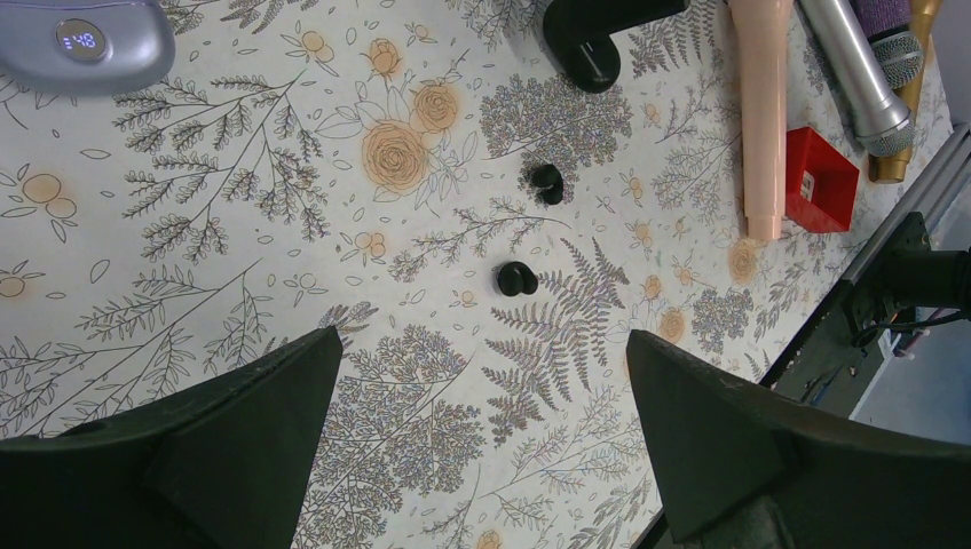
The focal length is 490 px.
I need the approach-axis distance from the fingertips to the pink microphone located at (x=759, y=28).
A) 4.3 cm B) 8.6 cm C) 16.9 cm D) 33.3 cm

D

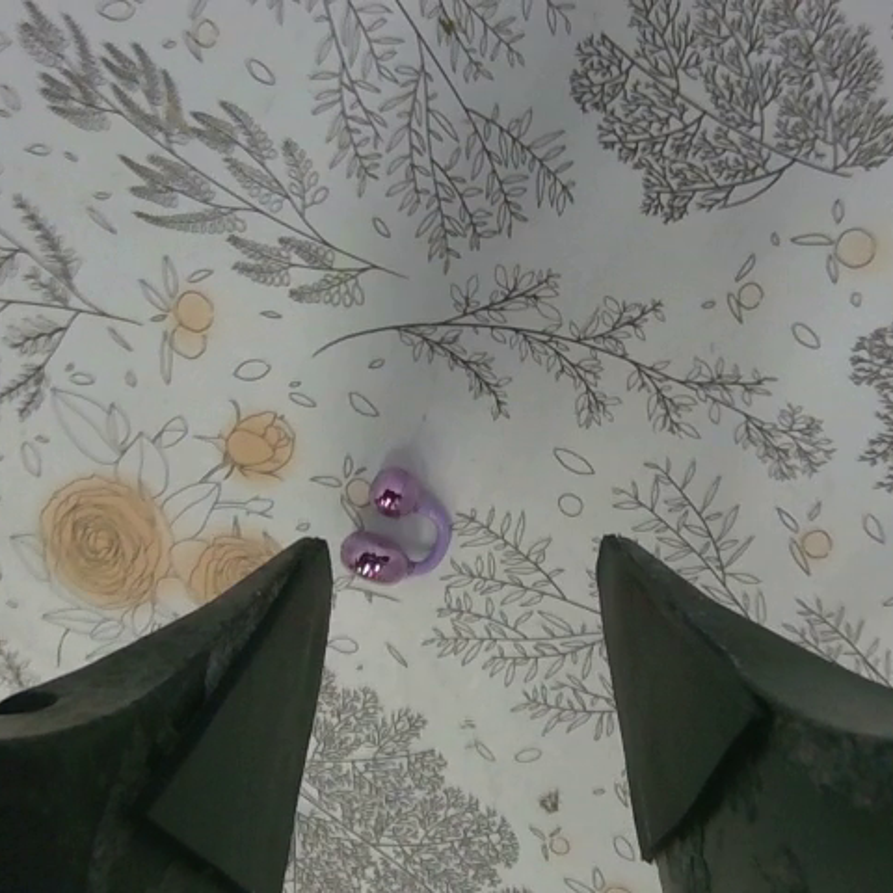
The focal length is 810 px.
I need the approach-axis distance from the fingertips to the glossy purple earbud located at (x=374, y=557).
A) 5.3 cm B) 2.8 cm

B

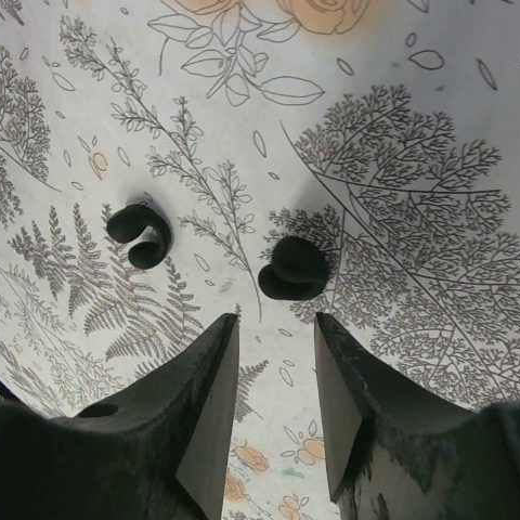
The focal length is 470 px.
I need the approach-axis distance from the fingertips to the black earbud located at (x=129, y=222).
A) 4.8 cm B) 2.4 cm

A

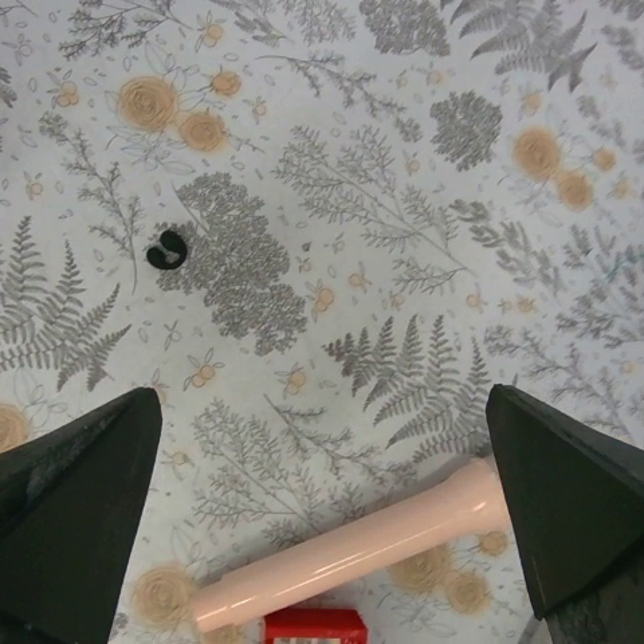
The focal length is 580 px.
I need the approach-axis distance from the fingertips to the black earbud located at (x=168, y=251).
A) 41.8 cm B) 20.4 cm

B

